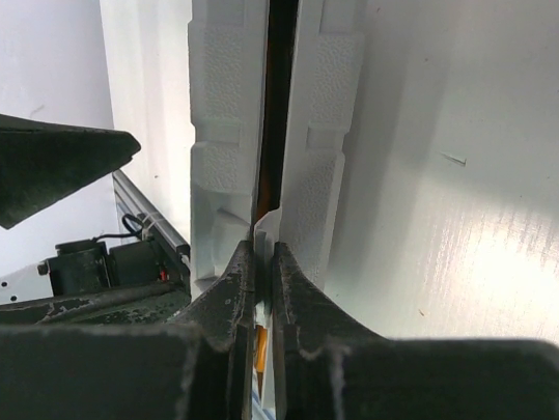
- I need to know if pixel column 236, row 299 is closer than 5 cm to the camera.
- no
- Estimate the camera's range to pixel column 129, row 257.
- 51.9 cm
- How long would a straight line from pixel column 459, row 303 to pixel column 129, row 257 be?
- 44.3 cm
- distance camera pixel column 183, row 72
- 38.2 cm
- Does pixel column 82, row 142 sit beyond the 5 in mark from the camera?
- yes
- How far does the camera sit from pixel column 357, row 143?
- 19.9 cm
